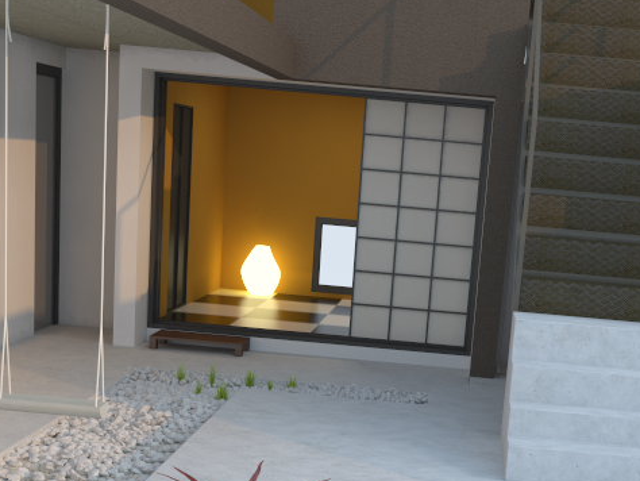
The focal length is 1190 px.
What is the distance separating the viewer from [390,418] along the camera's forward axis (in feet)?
23.0

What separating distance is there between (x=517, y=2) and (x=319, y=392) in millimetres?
2987

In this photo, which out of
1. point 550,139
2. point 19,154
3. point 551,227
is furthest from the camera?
point 19,154

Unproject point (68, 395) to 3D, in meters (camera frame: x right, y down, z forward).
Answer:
(-1.52, 0.94, 7.36)

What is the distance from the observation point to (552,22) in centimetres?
841

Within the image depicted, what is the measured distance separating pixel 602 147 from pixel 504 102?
1165mm

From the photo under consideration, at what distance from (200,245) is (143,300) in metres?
1.95

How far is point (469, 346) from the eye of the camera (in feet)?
30.4

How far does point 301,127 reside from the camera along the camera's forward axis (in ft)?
39.8

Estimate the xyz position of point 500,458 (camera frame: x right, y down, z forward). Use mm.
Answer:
(947, 1139, 6173)

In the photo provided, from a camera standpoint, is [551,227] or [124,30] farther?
[124,30]

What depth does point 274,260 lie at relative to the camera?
1208cm

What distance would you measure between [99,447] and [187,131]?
194 inches

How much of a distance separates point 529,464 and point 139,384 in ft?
10.5

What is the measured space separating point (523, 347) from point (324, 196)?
6061 mm

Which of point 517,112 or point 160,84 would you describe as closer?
point 517,112

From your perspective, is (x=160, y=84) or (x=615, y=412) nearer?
(x=615, y=412)

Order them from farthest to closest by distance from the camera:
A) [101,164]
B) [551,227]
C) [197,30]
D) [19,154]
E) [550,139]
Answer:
1. [101,164]
2. [19,154]
3. [550,139]
4. [551,227]
5. [197,30]

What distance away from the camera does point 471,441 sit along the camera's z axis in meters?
6.54

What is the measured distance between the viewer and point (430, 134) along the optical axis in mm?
9319

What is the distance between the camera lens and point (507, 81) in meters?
8.46

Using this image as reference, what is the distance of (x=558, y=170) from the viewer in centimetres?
726

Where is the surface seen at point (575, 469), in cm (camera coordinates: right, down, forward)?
(125, 111, 567)
